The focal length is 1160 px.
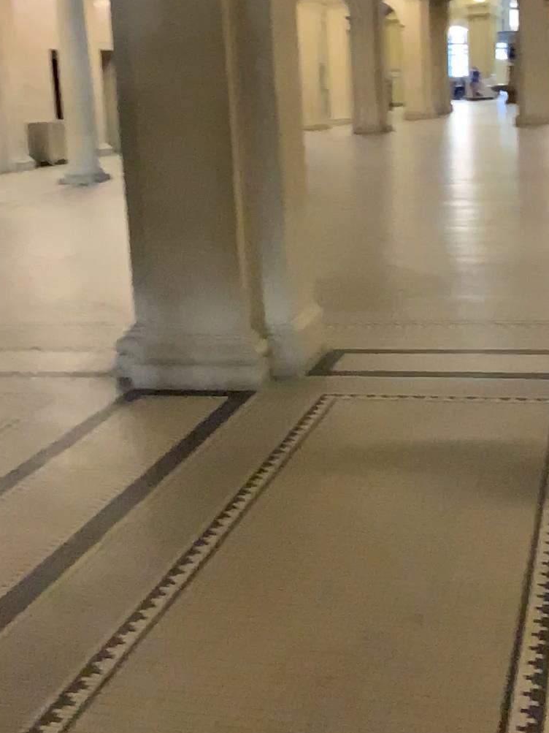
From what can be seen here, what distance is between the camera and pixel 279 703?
298 cm

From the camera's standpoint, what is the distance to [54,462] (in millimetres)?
5003

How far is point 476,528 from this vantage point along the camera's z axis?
13.0 feet

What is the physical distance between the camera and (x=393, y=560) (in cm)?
375

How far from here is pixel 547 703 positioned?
114 inches

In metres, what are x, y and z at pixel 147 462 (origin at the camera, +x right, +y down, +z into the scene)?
(-0.53, 0.40, 4.93)

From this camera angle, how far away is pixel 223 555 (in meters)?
3.90

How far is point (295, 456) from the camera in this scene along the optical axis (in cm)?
483

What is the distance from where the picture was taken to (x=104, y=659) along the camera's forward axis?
10.6 ft

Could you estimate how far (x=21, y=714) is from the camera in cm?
299
